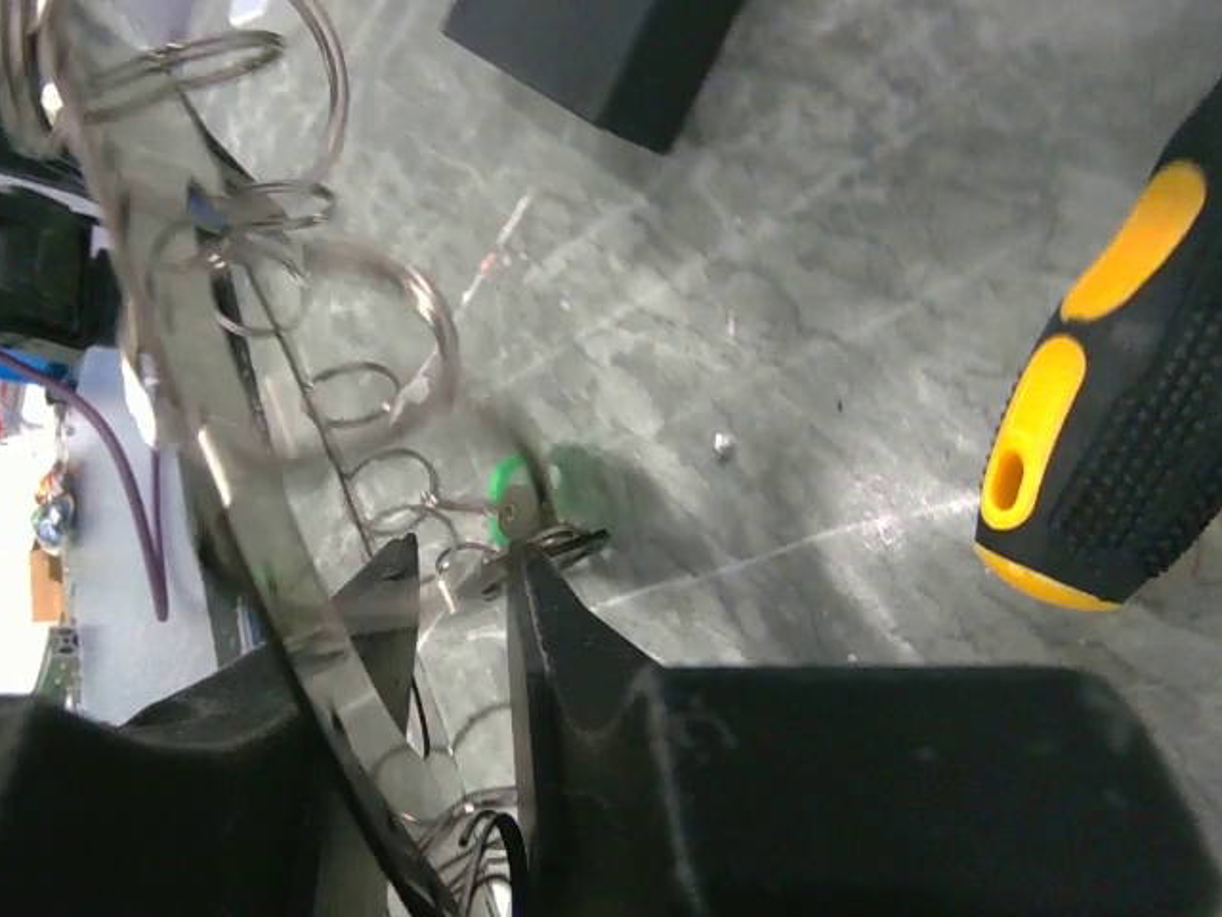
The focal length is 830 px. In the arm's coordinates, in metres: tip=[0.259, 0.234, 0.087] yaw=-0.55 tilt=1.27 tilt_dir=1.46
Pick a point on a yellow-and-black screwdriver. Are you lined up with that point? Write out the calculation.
Yellow-and-black screwdriver: pixel (1146, 402)
Spot straight below the gripper: (737, 567)
Offset right in the image ≈ 0.090 m
Offset up in the image ≈ 0.019 m
Image right, in the arm's axes = (cos(yaw), sin(yaw)) = (cos(-0.55), sin(-0.55)) = (0.853, -0.523)
Image up, in the arm's axes = (-sin(yaw), cos(yaw)) = (0.523, 0.853)
Move = offset right * image right + offset up * image up = 0.090 * (0.853, -0.523) + 0.019 * (0.523, 0.853) = (0.087, -0.031) m
New position = tip + move = (0.259, 0.234) + (0.087, -0.031) = (0.346, 0.203) m
Distance to move = sqrt(0.087^2 + (-0.031)^2) = 0.092 m
Lined up (within 0.02 m)? 0.092 >= 0.02, so no
